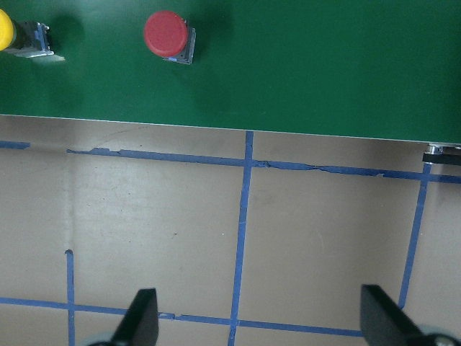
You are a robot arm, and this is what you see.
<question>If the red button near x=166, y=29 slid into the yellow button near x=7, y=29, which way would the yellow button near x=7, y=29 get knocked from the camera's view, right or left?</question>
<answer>left</answer>
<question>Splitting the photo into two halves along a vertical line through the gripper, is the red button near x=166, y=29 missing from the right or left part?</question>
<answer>right</answer>
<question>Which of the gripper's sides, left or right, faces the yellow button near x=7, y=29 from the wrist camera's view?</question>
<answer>left</answer>
